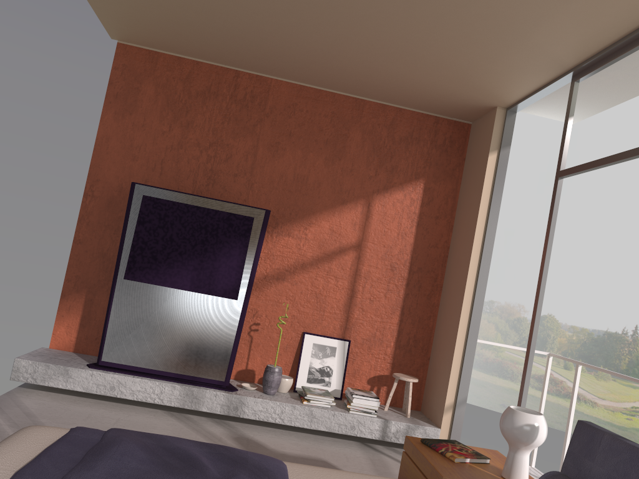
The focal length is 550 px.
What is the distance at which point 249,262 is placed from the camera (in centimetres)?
479

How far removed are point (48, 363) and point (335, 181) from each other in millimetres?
2935

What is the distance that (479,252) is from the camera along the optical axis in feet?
16.0

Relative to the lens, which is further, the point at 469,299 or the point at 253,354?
the point at 253,354

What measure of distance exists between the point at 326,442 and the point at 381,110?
312 cm

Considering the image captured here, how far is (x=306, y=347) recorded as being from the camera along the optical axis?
205 inches

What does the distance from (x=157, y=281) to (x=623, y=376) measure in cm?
366

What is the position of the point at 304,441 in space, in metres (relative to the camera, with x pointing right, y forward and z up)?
(-0.12, 4.59, -1.67)

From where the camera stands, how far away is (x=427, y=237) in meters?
5.43

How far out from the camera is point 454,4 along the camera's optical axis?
3.40 meters

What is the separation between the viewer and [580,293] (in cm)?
1976

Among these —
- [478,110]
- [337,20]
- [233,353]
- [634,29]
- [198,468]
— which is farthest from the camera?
[478,110]

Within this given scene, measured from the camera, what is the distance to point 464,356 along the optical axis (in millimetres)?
4797

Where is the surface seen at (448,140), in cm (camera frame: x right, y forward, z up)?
(129, 550, 99)

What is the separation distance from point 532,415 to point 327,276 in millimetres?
2842

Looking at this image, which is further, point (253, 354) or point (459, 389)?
point (253, 354)

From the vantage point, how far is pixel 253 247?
15.8 feet

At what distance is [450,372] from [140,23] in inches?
157

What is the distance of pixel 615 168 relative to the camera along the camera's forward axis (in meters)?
19.8

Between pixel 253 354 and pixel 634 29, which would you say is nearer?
pixel 634 29

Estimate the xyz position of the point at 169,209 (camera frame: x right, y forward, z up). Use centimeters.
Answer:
(-129, 475, 26)

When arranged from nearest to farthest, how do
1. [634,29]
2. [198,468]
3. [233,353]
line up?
1. [198,468]
2. [634,29]
3. [233,353]

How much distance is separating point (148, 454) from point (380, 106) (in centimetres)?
417
